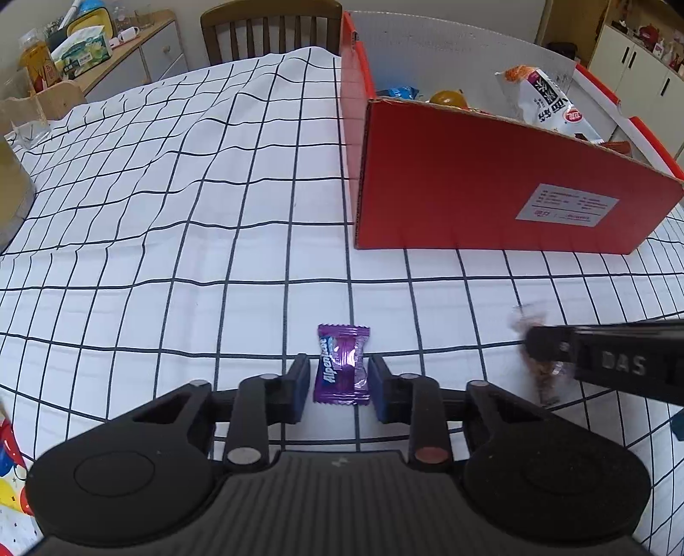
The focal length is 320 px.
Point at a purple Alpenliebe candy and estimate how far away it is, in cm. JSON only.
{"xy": [342, 364], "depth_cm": 15.2}
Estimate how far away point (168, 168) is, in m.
0.245
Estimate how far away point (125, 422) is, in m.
0.062
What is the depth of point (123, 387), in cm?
15.3
